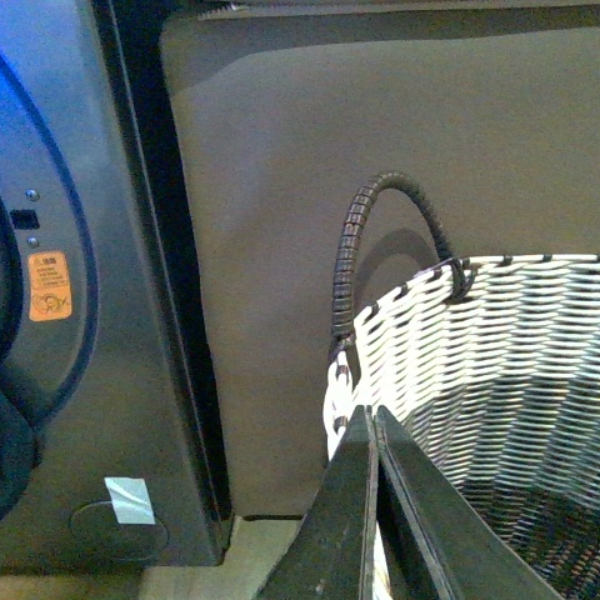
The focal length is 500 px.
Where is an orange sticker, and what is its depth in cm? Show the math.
Pixel: (49, 284)
Edges: (29, 286), (71, 285)
Apparent size = √((71 - 29)² + (286 - 285)²) = 42 px
True size ≈ 3.6 cm
Depth = focal length × true size / apparent size = 500 × 3.6 / 42 = 42.9 cm
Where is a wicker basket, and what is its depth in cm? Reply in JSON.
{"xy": [543, 364], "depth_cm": 44.9}
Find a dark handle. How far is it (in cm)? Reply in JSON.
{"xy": [346, 260], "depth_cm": 27.6}
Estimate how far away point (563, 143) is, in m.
0.357
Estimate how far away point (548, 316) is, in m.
0.424
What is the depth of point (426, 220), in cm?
35.7
